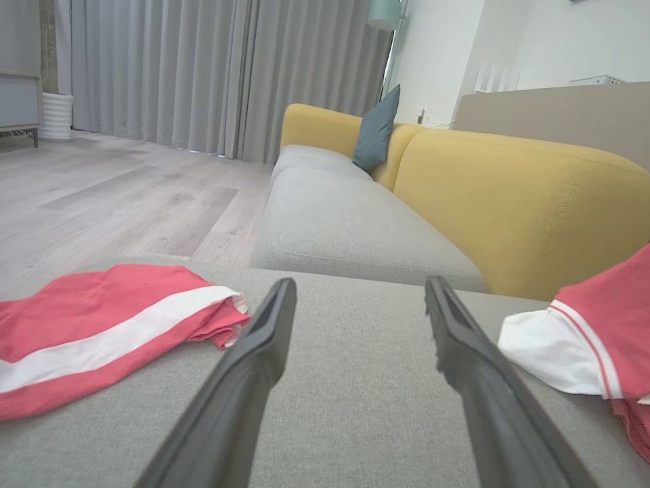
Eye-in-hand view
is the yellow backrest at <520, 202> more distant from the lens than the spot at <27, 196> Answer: No
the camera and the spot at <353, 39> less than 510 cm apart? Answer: Yes
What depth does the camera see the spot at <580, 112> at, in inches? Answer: The spot at <580, 112> sits about 38.8 in away.
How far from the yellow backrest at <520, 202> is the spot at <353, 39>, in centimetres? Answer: It comes to 336.1 cm.
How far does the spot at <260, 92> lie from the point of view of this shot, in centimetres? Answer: It's 354.3 cm away.
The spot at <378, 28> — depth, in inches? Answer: Depth: 123.9 in.
